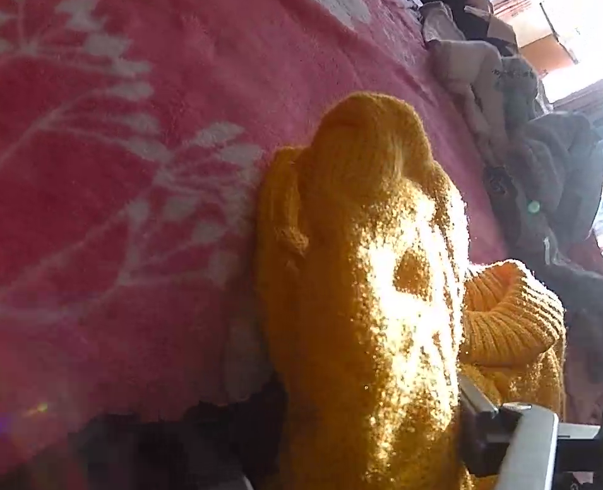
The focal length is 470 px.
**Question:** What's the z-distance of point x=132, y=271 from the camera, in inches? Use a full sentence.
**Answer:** The camera sees point x=132, y=271 at a depth of 5.5 inches.

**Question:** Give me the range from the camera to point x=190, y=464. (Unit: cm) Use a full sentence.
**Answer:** The camera sees point x=190, y=464 at a depth of 7.7 centimetres.

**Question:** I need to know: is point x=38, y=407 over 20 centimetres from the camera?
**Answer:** nope

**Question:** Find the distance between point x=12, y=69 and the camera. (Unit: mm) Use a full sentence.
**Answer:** The estimated depth of point x=12, y=69 from the camera is 123 millimetres.

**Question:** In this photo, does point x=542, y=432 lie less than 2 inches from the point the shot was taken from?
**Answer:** nope

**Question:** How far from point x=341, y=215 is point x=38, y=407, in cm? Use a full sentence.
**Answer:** Measured in 3D, the distance from point x=38, y=407 to point x=341, y=215 is 9.4 centimetres.

